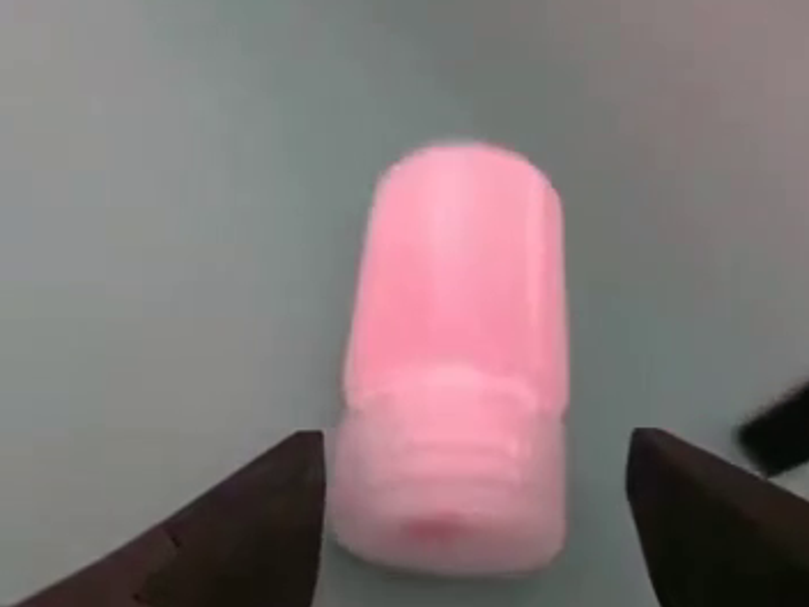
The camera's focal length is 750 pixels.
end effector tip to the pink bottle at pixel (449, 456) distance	0.011 m
